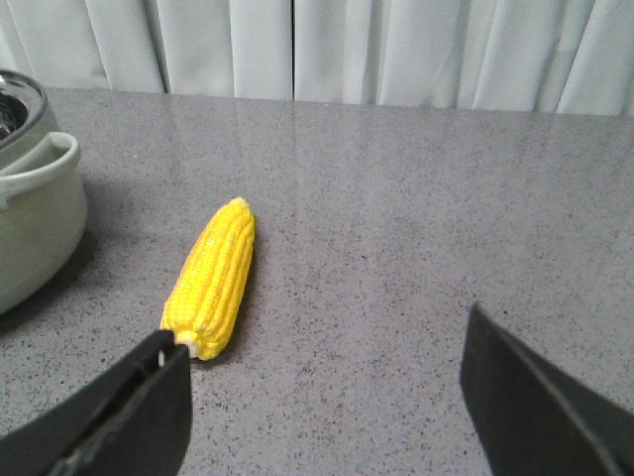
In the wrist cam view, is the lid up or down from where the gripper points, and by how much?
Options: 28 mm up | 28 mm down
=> 28 mm up
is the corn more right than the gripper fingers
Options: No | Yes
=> No
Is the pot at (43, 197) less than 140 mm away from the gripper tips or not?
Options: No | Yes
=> No
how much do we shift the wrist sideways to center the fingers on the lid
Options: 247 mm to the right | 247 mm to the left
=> 247 mm to the left
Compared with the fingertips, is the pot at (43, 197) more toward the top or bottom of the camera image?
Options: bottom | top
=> top
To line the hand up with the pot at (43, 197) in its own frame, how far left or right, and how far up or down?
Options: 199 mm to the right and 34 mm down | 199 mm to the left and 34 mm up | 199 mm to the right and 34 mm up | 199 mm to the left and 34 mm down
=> 199 mm to the left and 34 mm down
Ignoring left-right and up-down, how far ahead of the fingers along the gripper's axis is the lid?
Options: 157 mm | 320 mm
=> 320 mm
